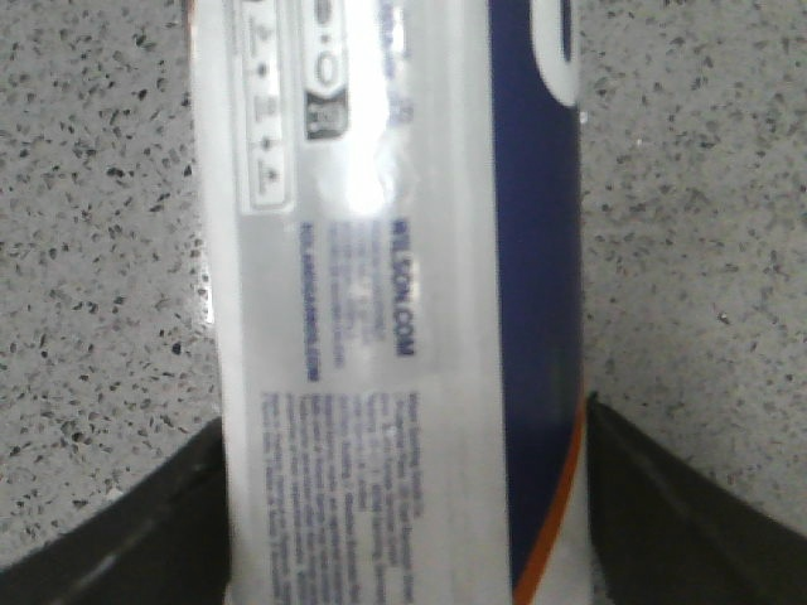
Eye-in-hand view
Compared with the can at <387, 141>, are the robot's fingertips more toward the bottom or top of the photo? bottom
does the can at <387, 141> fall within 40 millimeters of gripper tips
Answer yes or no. no
